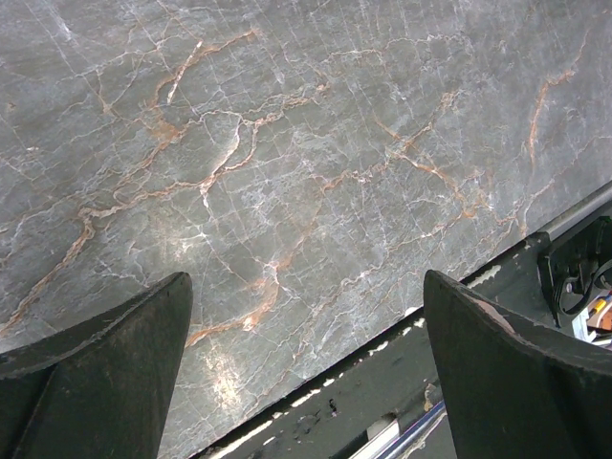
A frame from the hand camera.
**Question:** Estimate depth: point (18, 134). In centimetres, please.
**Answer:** 14.6 centimetres

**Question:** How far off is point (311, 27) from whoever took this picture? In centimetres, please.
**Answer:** 21.5 centimetres

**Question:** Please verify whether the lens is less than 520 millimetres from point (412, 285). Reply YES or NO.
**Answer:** YES

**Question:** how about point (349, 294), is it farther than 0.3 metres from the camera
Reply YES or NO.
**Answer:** NO

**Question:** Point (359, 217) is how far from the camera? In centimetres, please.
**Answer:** 23.2 centimetres

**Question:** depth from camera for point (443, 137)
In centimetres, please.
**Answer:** 27.4 centimetres

